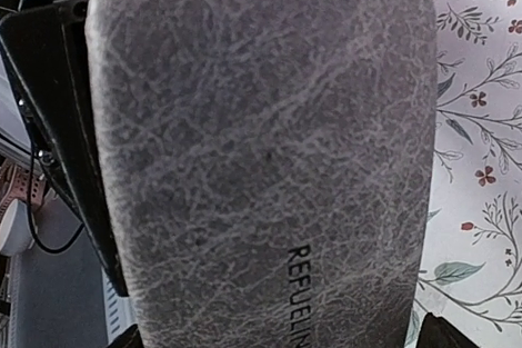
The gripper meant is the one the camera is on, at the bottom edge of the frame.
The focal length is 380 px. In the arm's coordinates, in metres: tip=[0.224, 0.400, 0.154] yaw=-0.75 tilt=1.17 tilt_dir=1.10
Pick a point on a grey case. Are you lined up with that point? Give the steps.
Grey case: pixel (264, 86)
Going straight down, the gripper lands at: (287, 344)
Offset right in the picture ≈ 0.036 m, after correcting for the viewing angle (in raw pixels, the point is left of the landing spot)
Offset up in the picture ≈ 0.026 m
Picture right, in the arm's axes = (cos(yaw), sin(yaw)) = (cos(-0.75), sin(-0.75)) = (0.732, -0.682)
Picture up, in the arm's axes = (-sin(yaw), cos(yaw)) = (0.682, 0.732)
Move = offset right × picture right + offset up × picture up = 0.036 × (0.732, -0.682) + 0.026 × (0.682, 0.732) = (0.044, -0.006) m
Target = tip + move = (0.224, 0.400) + (0.044, -0.006) = (0.268, 0.394) m
Distance to move = √(0.044² + (-0.006)²) = 0.044 m
Lined up (within 0.02 m)? 0.044 ≥ 0.02, so no
